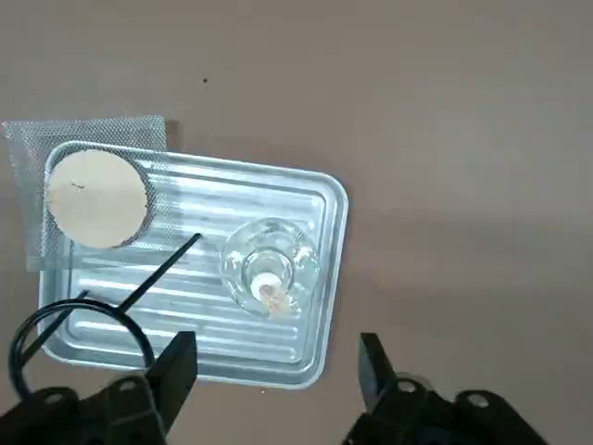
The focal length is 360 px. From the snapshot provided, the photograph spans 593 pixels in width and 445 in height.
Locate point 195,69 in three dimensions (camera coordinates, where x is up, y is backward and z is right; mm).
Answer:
(134, -304, -87)

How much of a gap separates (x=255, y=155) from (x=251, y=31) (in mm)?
103

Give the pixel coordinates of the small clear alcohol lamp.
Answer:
(268, 270)

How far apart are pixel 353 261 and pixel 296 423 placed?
0.169 metres

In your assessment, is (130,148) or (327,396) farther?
(327,396)

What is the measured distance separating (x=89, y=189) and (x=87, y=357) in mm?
154

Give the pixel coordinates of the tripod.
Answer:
(158, 273)

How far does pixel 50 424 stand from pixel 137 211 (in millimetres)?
238

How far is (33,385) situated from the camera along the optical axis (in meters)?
0.340

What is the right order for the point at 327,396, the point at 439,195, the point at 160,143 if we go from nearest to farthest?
1. the point at 160,143
2. the point at 439,195
3. the point at 327,396

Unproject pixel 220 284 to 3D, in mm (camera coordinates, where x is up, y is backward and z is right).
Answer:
(-51, -327, -70)

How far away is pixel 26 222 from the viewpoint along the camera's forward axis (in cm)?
31.0

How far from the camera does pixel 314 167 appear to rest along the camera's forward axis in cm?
31.7

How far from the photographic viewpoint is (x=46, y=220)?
30.7 centimetres

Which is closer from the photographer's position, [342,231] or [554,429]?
[342,231]

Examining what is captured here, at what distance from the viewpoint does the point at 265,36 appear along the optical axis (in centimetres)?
30.1

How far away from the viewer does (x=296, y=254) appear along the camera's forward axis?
32.4 cm

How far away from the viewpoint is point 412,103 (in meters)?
0.311

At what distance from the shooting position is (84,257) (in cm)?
31.9
